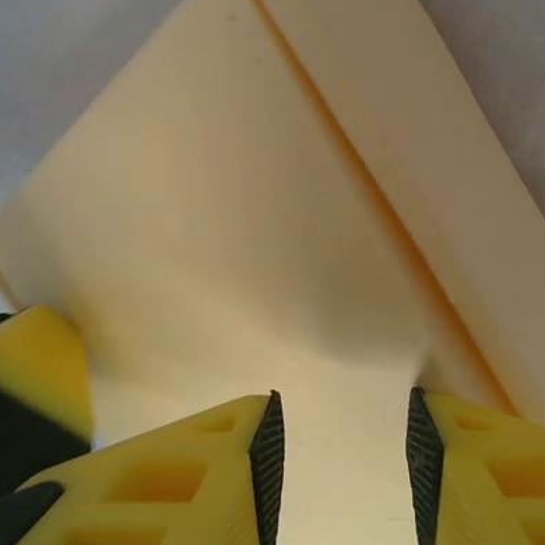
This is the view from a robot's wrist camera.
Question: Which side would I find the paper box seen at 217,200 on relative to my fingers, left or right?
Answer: Left

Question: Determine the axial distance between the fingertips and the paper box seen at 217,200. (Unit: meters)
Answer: 0.03m

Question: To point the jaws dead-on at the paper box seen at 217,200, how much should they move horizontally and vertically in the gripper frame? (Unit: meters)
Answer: Left: 0.02m and up: 0.03m

